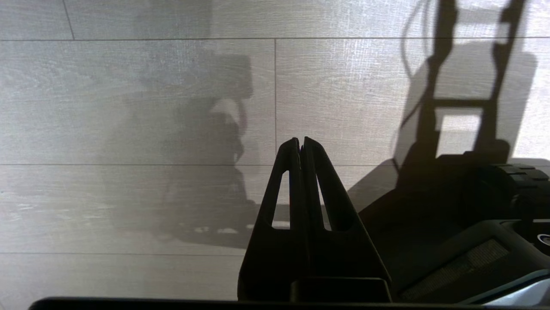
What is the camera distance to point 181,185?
0.478 metres

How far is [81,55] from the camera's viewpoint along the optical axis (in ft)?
1.307

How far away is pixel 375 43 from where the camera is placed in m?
0.382

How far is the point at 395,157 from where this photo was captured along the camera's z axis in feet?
1.471

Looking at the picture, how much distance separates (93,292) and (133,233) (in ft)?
0.707

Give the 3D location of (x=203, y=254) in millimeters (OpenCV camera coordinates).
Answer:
(-141, 188, 542)

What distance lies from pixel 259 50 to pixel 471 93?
12.26 inches

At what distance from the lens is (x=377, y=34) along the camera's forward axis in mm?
377

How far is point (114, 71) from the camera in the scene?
1.333ft

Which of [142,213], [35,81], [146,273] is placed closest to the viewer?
[35,81]

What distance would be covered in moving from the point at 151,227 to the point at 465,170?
0.554 meters

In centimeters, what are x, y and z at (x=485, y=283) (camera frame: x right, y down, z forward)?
(19.4, 11.8, 25.8)

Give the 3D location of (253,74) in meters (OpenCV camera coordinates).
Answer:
(-0.032, -0.117, 0.403)

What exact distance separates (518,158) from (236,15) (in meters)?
0.482

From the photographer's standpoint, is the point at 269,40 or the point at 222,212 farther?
the point at 222,212

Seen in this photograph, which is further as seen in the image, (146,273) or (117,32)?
(146,273)

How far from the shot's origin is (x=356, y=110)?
0.420 meters

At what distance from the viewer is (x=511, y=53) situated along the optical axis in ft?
1.250

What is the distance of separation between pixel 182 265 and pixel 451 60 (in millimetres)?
579

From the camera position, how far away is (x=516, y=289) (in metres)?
0.242

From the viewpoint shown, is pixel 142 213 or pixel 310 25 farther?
pixel 142 213

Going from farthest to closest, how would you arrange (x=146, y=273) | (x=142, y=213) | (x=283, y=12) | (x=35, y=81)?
(x=146, y=273) → (x=142, y=213) → (x=35, y=81) → (x=283, y=12)

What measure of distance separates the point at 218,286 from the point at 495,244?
0.488m
